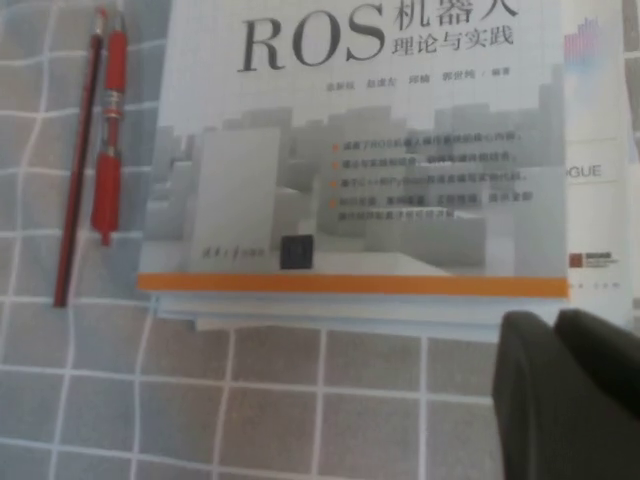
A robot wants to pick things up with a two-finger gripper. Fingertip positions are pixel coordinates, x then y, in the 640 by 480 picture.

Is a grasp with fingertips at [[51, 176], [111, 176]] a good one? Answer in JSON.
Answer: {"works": false, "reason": "finger_hits_object"}

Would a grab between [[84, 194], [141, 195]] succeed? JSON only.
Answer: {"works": true}

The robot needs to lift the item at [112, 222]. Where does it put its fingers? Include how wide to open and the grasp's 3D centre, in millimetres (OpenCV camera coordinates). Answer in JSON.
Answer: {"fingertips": [[69, 172], [157, 148]], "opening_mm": 57, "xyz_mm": [-114, -49, 348]}

